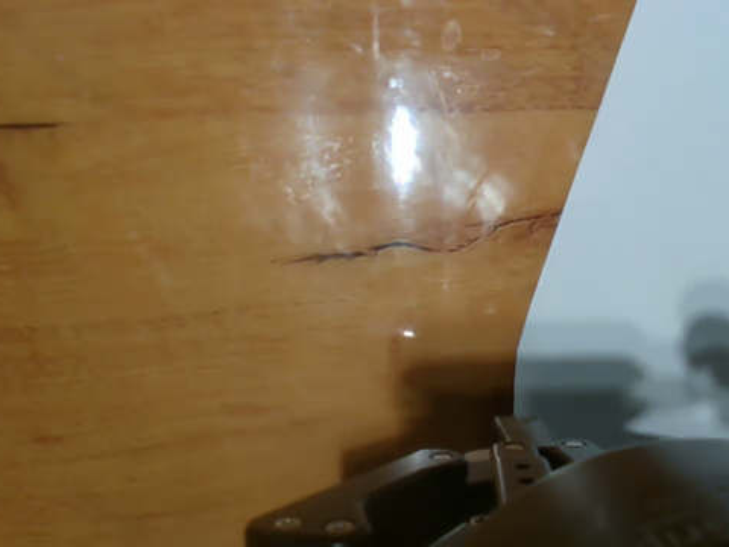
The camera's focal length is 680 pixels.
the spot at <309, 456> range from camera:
11 inches
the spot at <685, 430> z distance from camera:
11 inches
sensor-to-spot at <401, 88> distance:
11 inches
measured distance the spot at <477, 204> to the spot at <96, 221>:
6 inches
